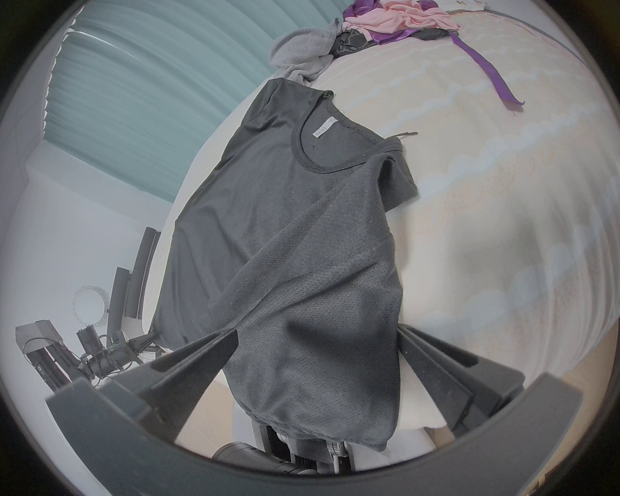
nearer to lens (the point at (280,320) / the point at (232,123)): point at (280,320)
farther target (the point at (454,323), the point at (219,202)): point at (219,202)
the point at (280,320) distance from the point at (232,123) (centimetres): 83.8
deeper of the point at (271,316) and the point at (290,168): point at (290,168)
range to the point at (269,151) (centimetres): 21.7
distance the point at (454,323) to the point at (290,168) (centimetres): 19.0
